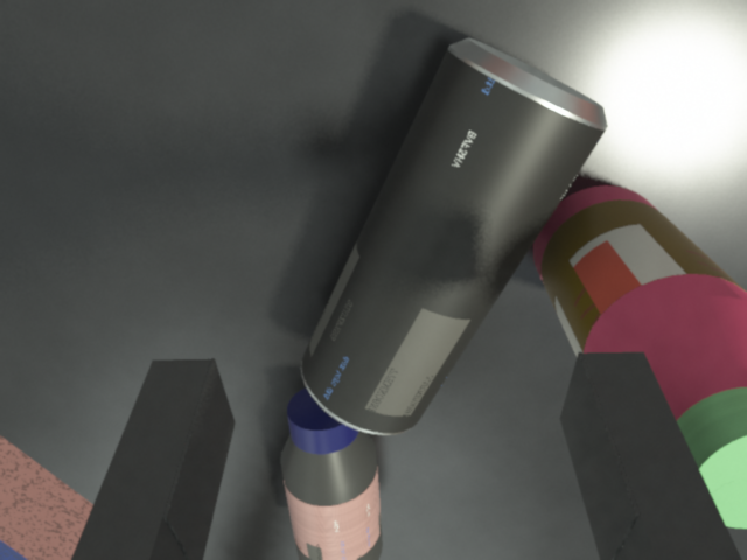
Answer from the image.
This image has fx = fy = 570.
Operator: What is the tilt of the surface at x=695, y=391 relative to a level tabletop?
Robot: 64°
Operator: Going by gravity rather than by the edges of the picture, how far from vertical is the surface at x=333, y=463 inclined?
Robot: 60°
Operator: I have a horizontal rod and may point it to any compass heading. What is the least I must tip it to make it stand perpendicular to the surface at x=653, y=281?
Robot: 1°
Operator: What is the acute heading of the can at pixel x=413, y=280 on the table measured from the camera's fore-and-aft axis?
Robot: 20°
